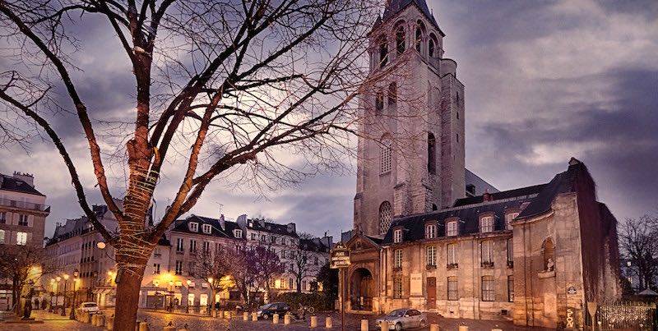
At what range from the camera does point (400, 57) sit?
5.84 m

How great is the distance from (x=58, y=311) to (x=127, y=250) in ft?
171

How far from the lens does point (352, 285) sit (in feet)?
178

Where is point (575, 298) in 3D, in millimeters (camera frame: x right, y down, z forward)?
(13860, 7497, 29125)

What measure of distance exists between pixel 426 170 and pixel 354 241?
12619mm

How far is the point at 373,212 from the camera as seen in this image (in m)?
64.1

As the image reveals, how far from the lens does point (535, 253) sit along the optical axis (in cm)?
3503

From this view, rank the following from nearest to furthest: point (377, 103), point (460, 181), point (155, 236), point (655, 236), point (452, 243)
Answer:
point (155, 236), point (377, 103), point (452, 243), point (655, 236), point (460, 181)

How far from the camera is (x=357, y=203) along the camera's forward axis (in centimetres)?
6550

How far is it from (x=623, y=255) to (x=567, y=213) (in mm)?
35488

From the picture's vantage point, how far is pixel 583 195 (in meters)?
31.3

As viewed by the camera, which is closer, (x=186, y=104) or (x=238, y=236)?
(x=186, y=104)

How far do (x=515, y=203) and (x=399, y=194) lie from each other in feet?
56.3

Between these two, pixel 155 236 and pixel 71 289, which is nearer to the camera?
pixel 155 236

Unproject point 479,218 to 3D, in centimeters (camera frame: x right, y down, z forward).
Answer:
(1290, 460, 4450)

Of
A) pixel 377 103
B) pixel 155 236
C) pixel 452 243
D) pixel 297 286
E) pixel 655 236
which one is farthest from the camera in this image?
pixel 297 286

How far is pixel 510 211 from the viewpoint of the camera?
42000 mm

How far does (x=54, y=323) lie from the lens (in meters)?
32.9

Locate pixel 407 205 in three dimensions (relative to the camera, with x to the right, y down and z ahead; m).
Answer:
(8.90, 4.56, 58.62)

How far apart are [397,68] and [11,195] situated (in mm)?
74953

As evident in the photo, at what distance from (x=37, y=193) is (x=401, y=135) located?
75.2 meters

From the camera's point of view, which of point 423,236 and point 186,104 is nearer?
point 186,104

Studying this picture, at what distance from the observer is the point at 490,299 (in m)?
41.9
